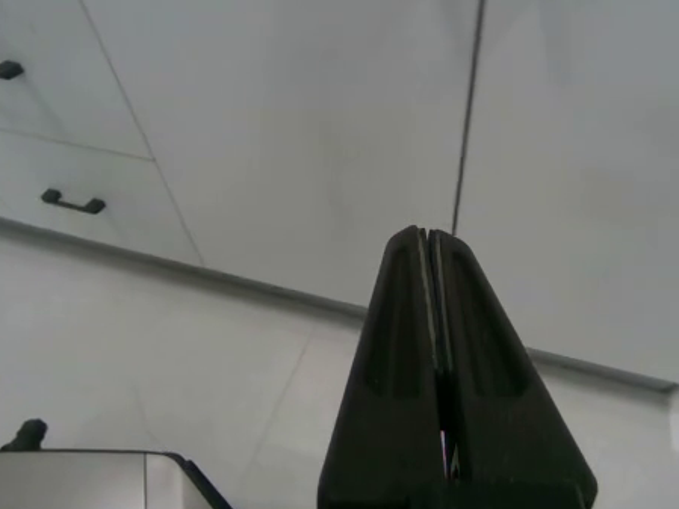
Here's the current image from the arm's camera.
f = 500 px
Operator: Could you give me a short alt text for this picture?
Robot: Black gripper facing white cabinets
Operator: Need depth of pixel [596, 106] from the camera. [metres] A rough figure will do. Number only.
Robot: 0.38
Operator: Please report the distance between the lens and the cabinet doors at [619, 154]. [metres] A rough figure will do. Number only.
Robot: 0.40
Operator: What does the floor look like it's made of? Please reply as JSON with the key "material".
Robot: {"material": "tile"}
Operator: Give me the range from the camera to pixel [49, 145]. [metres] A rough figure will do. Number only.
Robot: 0.67
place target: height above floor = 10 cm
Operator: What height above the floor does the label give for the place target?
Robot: The label gives a height of 10 cm above the floor.
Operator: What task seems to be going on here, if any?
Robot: None clear; gripper closed and empty
